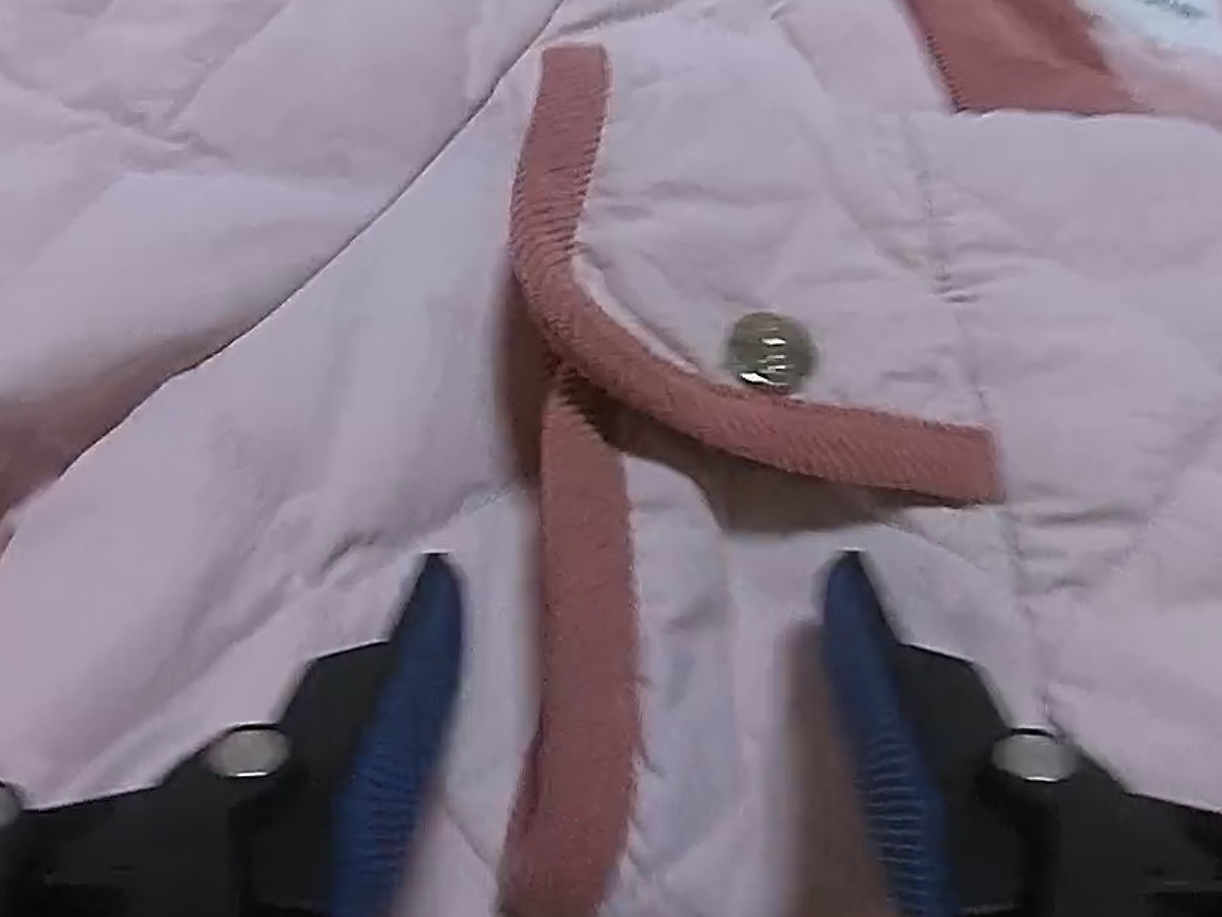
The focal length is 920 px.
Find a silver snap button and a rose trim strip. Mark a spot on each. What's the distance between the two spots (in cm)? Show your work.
Silver snap button: pixel (767, 349), depth ≈ 14.0 cm
Rose trim strip: pixel (577, 601), depth ≈ 11.7 cm
Offset in the image plane ≈ 4.3 cm
Depth offset = 14.0 − 11.7 = 2.3 cm
Straight-line distance = √(offset in the image plane² + depth offset²) = √(4.3² + 2.3²) = 4.9 cm
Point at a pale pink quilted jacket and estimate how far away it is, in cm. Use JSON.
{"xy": [1161, 361], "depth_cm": 14.7}
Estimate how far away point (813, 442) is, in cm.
13.3
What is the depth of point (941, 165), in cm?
17.2
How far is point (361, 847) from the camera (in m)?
0.072
